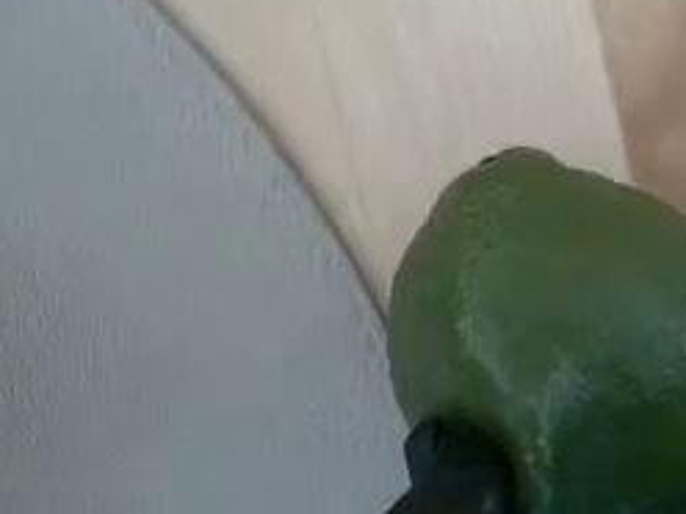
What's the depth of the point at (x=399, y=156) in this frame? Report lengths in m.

0.156m

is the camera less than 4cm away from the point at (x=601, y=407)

No

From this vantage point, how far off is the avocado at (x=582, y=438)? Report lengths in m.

0.085m

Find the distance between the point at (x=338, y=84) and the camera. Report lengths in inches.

6.2in

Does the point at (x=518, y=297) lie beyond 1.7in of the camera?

Yes

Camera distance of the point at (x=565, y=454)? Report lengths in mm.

85mm

